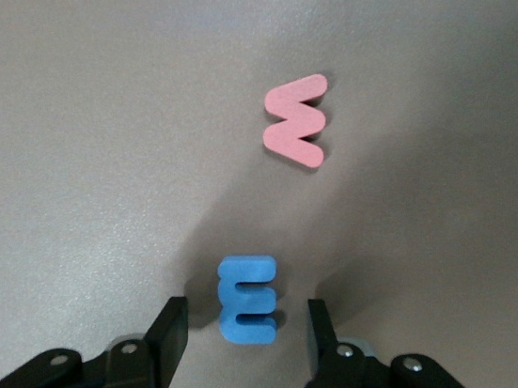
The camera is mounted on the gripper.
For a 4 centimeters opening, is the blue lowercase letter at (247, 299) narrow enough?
Yes
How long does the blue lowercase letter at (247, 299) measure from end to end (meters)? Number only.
0.038
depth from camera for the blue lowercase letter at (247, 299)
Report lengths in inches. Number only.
6.0
